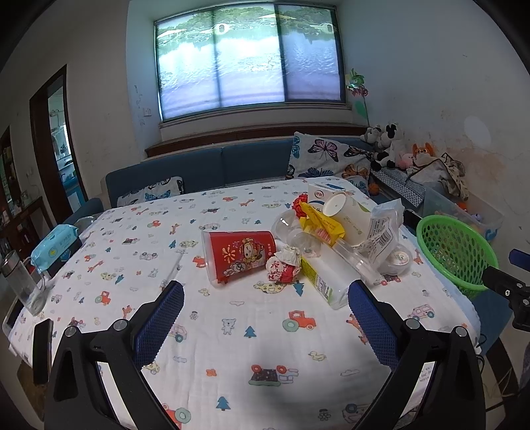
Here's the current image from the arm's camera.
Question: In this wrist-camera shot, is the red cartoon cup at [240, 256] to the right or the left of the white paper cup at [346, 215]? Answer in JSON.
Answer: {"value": "left"}

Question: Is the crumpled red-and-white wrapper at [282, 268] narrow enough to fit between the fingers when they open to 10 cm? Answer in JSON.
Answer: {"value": true}

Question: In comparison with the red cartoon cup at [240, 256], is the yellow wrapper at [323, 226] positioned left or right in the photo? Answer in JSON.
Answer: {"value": "right"}

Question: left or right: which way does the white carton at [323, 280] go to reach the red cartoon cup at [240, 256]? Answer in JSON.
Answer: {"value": "left"}

